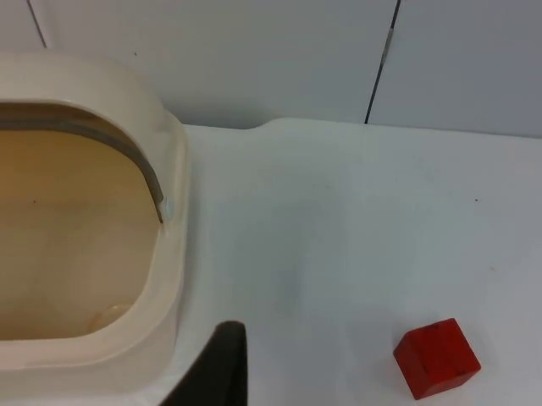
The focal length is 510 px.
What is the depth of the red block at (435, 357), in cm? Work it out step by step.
True size ≈ 6.9 cm
Opposite edges: (402, 374), (467, 342)
Apparent size = √((467 - 402)² + (374 - 342)²) = 72 px
Depth = focal length × true size / apparent size = 510 × 6.9 / 72 = 48.9 cm
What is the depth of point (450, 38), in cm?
57.3
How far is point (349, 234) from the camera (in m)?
0.588
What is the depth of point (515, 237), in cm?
59.4
